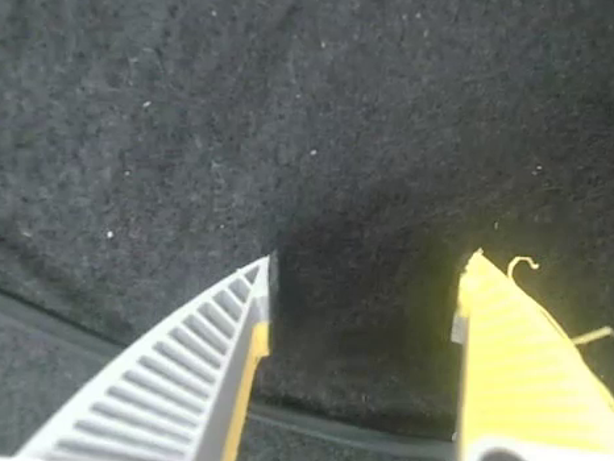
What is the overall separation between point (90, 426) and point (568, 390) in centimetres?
6.6

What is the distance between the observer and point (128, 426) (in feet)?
0.279

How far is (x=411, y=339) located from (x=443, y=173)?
38mm

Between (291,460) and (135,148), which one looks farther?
(291,460)

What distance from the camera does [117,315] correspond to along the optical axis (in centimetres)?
13.0

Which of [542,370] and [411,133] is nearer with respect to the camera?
[542,370]

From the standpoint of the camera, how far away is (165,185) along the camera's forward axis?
0.121 m

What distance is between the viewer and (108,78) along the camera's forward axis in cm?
11.5

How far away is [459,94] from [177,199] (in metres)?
0.060

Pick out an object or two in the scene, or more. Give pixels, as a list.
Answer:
- dark cable (322, 422)

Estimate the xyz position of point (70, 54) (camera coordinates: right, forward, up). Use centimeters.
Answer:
(-4.5, 11.4, 3.3)

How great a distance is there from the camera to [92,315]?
0.428ft

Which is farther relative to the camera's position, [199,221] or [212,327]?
[199,221]

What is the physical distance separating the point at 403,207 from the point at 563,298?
0.133ft

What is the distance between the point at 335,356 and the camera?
0.134 m

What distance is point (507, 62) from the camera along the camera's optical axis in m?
0.114

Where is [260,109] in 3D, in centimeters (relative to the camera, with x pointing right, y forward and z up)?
(-0.9, 11.7, 2.4)

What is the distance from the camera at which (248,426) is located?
140 millimetres
